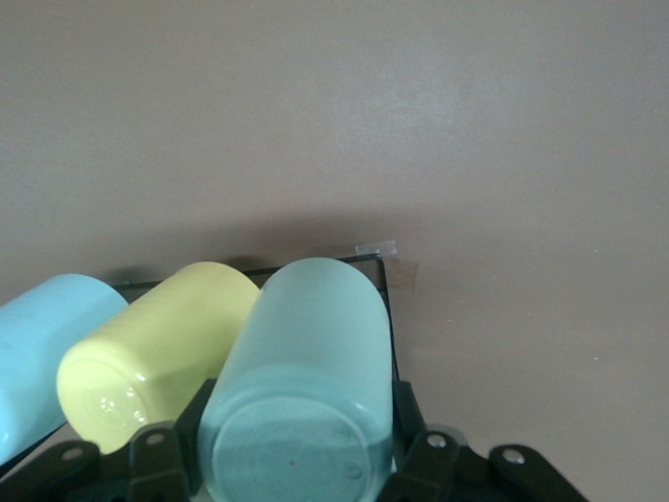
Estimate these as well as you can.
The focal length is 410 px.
Give me the depth of pixel column 105, row 358.
159 millimetres
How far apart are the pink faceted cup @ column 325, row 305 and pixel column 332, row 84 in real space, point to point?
I'd need a view that shows the pink faceted cup, and this one doesn't.
How much is the distance from pixel column 378, row 275 to the sage-green cup @ column 304, row 389?
209 millimetres
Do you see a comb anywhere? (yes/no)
no
How much distance separates the camera from pixel column 512, row 205?
296 millimetres
